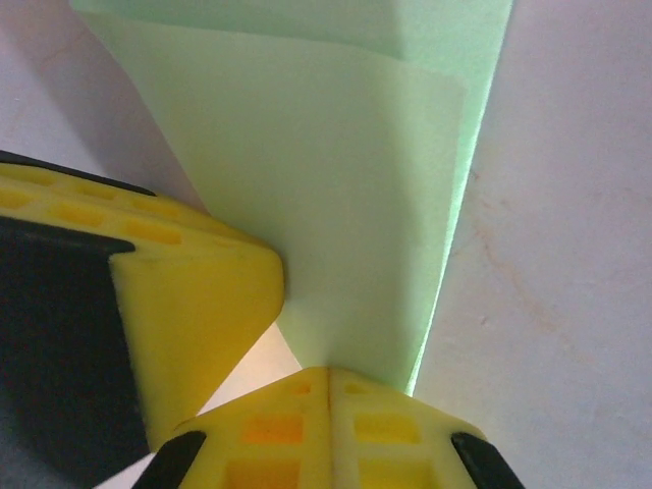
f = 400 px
pixel (367, 94) depth: 7cm
pixel (550, 454) to pixel (535, 144) dist: 5cm
pixel (233, 301) z distance from camera: 7cm
pixel (550, 454) depth: 7cm
pixel (535, 144) camera distance: 6cm
pixel (149, 470) observed depth: 6cm
camera-to-pixel (378, 446) distance: 6cm
measured depth of pixel (95, 455): 6cm
